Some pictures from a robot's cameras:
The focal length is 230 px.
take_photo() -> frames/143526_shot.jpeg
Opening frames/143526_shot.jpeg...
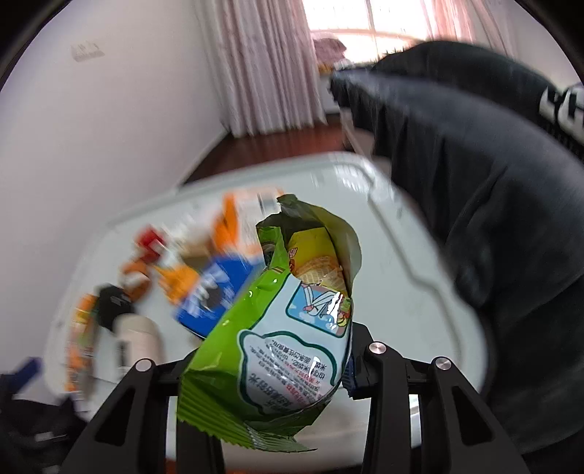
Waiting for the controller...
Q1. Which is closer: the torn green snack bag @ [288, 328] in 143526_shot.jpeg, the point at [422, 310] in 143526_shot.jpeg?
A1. The torn green snack bag @ [288, 328] in 143526_shot.jpeg.

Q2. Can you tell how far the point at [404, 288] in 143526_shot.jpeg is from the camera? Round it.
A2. 8 inches.

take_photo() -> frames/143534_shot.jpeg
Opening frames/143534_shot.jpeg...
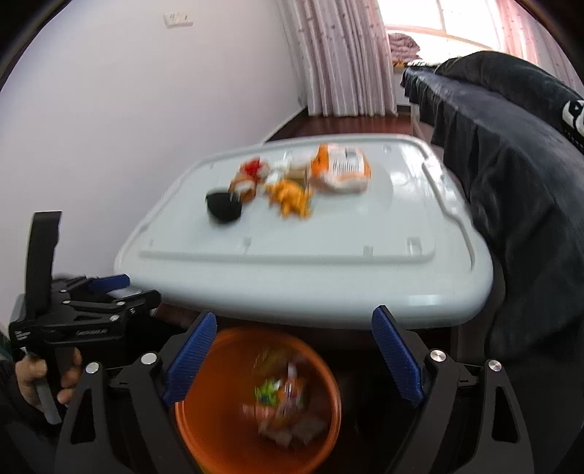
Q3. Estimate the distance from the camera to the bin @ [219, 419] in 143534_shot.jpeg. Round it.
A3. 13 inches.

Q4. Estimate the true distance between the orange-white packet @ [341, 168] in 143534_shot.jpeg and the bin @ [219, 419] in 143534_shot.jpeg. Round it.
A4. 20 inches.

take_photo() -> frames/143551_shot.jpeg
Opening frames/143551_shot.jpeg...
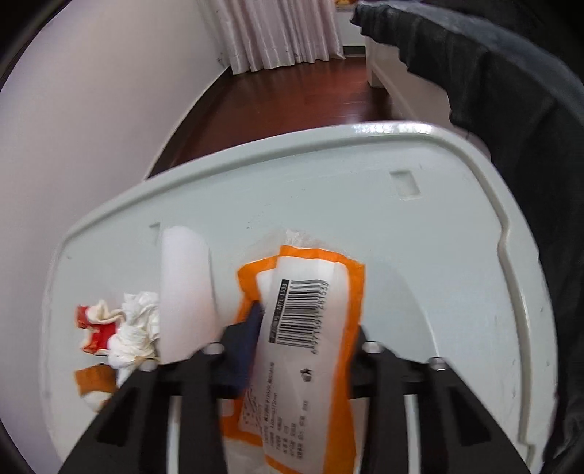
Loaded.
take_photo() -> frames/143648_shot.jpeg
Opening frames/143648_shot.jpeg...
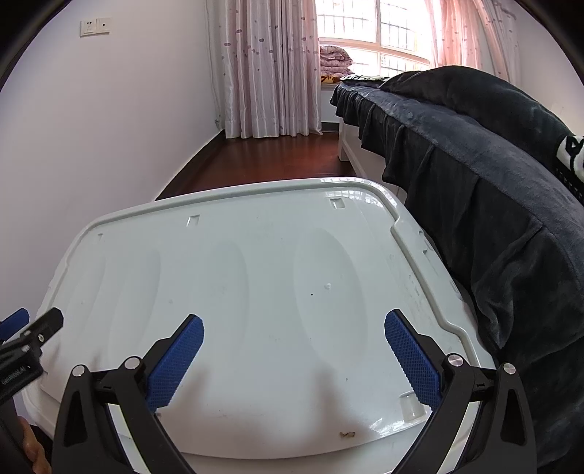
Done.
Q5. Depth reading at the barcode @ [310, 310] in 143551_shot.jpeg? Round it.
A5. 4 inches.

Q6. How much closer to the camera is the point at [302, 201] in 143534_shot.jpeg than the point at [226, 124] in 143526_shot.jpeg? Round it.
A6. 55 inches.

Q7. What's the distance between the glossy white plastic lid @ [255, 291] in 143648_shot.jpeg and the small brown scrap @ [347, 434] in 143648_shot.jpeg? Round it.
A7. 7 inches.

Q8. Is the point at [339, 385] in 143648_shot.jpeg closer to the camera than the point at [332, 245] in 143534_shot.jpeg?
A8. Yes.

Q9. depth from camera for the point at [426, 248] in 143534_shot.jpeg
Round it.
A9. 9 inches.

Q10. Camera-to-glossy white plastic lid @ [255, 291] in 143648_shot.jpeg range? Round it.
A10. 9 inches.

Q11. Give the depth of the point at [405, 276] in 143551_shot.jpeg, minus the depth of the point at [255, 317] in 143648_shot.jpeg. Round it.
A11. -3 inches.

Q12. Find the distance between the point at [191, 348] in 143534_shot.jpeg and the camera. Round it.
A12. 3 inches.

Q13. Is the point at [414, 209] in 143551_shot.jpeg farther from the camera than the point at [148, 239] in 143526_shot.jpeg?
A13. No.

